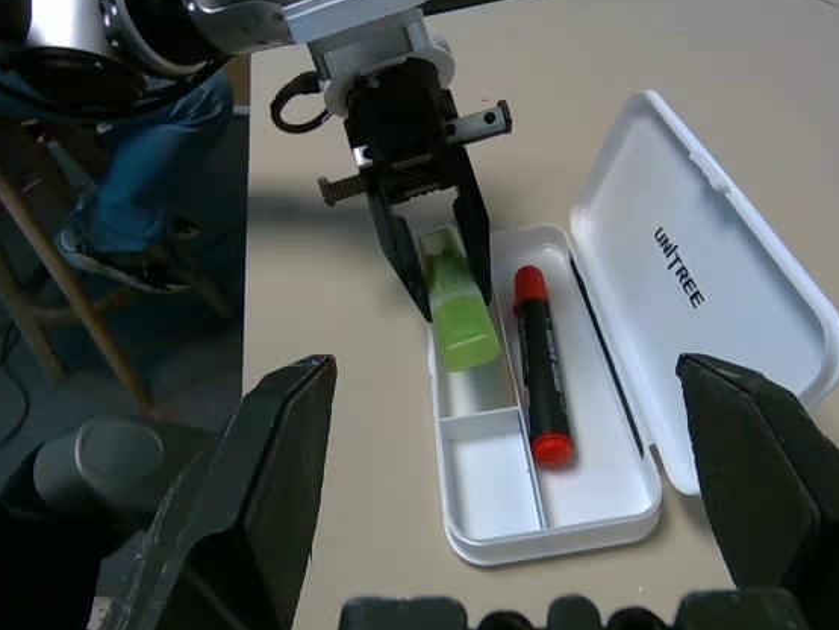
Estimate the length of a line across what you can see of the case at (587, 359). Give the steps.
Physical size ~ 15.9 cm
Edges: (440, 477), (763, 219)
Size in the image = sqrt((763 - 440)**2 + (477 - 219)**2) = 413 px
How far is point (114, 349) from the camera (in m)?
1.254
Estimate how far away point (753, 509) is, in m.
0.091
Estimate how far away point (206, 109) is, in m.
1.059
